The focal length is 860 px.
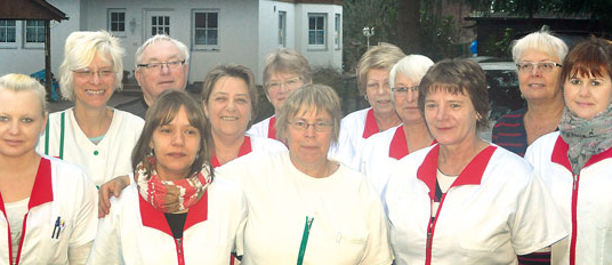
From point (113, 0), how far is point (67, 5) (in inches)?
64.0

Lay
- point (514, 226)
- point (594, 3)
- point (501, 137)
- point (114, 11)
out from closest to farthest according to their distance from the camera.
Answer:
point (514, 226) < point (501, 137) < point (594, 3) < point (114, 11)

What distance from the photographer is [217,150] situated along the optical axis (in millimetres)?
4461

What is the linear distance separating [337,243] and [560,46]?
6.31ft

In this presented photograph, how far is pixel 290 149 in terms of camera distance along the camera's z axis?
12.0 feet

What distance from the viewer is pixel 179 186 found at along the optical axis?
330 cm

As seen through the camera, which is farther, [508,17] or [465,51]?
[465,51]

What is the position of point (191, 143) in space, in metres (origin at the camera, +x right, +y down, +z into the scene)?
(-0.46, 0.04, 3.45)

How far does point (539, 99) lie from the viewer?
4.54 meters

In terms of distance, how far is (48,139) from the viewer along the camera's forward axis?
441cm

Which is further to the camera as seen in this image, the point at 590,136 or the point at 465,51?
the point at 465,51

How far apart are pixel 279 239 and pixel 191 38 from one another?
85.7 feet

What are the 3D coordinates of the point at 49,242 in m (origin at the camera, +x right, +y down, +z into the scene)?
(-1.03, 0.44, 3.45)

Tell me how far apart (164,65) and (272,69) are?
2.24ft

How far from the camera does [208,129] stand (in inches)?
140

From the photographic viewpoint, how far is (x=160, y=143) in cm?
344

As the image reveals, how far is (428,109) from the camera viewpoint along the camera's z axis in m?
3.66

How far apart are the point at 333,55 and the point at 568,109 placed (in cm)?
3122

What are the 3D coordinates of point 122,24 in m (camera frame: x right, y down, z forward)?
(-6.30, -3.71, 29.61)

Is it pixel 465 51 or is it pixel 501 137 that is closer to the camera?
pixel 501 137

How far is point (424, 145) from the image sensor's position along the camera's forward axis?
4.72 m

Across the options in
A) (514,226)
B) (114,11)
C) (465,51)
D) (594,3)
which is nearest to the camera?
(514,226)

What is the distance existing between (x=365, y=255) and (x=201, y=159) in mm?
779
